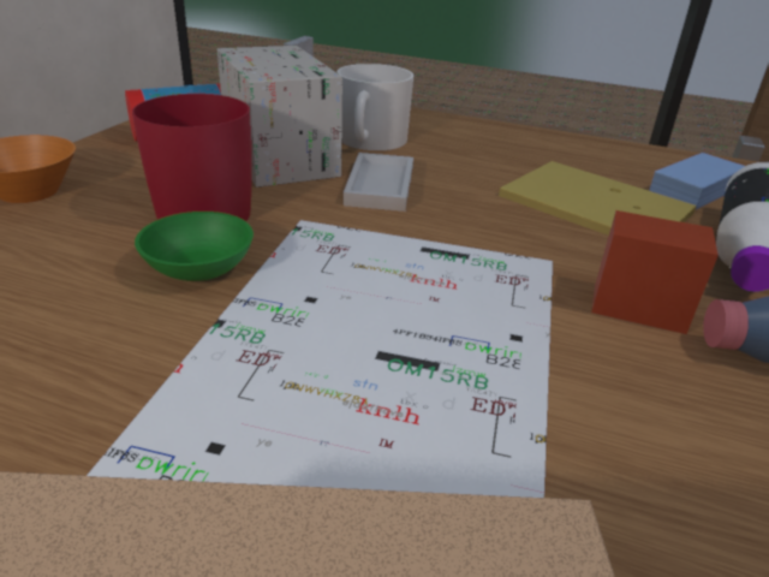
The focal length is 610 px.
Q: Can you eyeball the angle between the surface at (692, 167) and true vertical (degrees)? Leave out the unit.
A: 90
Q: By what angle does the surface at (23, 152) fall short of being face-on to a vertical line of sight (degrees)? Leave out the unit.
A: 59
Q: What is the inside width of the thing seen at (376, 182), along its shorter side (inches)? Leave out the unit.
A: 1.8
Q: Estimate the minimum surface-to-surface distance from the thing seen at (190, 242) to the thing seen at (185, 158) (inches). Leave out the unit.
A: 0.3
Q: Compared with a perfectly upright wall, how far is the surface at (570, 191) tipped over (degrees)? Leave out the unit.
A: 90
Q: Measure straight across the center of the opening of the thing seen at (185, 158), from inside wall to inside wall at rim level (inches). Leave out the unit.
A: 3.3
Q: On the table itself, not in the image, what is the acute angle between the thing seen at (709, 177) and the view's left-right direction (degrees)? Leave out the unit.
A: 40
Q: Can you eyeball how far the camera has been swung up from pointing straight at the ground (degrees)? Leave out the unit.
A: 57
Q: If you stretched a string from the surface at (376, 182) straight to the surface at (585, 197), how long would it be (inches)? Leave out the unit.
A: 7.7
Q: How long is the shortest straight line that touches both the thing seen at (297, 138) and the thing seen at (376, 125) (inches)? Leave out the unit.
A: 1.2
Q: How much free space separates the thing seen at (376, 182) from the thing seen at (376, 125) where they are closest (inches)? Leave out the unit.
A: 0.9
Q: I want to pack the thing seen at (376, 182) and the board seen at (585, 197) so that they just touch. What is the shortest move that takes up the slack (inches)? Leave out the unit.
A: 3.4
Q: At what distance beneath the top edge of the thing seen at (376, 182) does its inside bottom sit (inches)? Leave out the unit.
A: 0.3
